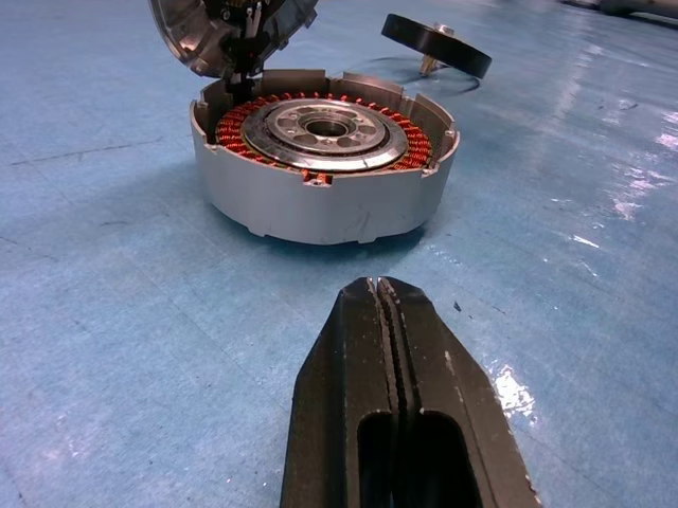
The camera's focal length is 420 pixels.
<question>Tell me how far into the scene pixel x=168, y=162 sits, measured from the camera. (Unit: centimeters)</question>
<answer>Depth: 18.1cm.</answer>
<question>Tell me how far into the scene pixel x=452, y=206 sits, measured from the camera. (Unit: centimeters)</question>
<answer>Depth: 17.7cm.</answer>
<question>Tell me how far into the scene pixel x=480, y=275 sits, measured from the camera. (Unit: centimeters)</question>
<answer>Depth: 14.3cm.</answer>
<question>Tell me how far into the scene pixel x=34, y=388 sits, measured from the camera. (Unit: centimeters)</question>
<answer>Depth: 9.5cm.</answer>
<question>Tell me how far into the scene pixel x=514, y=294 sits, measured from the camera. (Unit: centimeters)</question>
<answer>Depth: 13.7cm.</answer>
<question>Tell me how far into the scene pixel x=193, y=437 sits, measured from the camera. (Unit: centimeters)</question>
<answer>Depth: 9.0cm.</answer>
